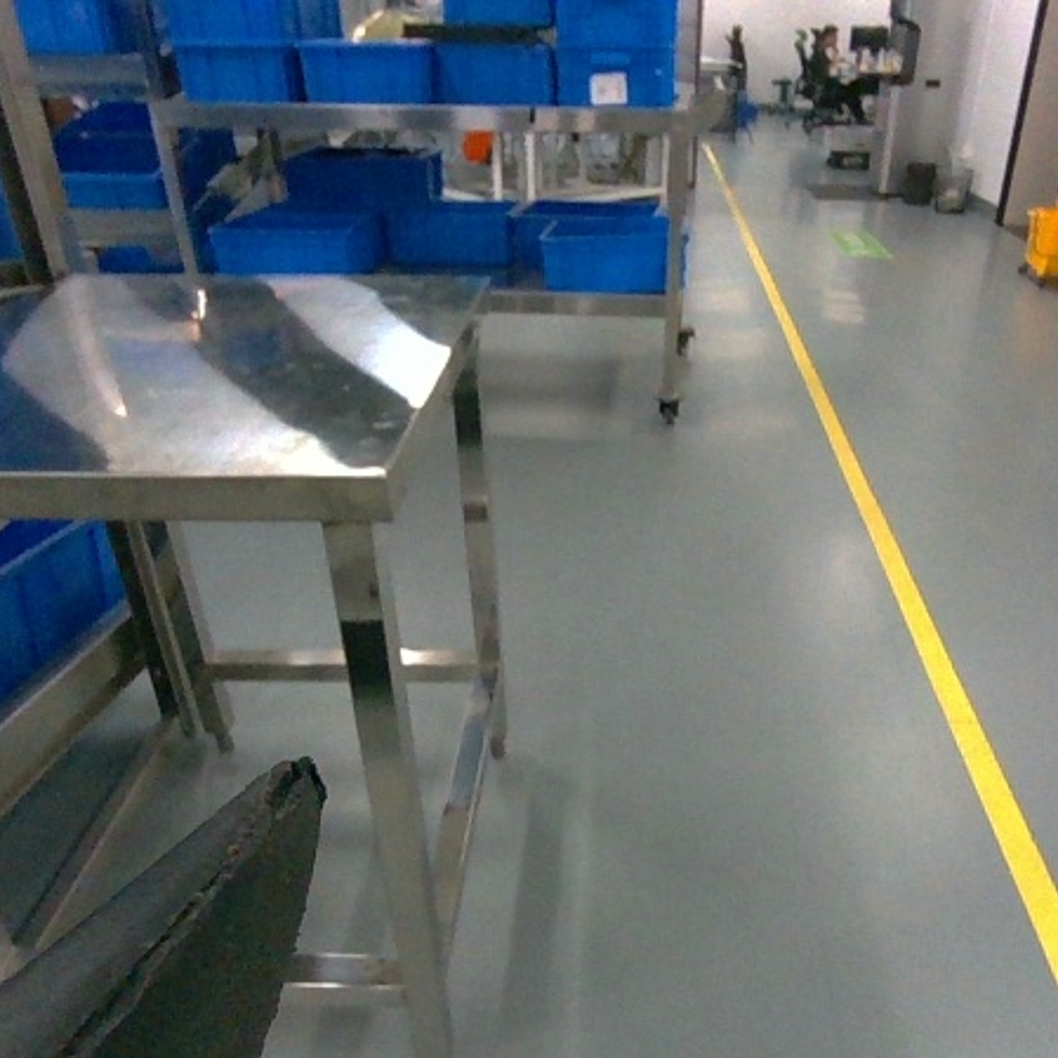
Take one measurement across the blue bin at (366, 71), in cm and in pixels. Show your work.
Physical span: about 35.0 cm
Edges: (302, 71), (432, 71)
Apparent span = 432 - 302 = 130 px
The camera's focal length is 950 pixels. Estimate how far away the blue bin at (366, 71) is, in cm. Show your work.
Depth = focal length * physical span / apparent span = 950 * 35.0 / 130 = 255.8 cm
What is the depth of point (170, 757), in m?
1.557
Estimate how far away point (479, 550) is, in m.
1.372
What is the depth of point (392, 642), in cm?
77.7
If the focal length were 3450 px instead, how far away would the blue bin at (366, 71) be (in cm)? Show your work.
Depth = focal length * physical span / apparent span = 3450 * 35.0 / 130 = 928.8 cm
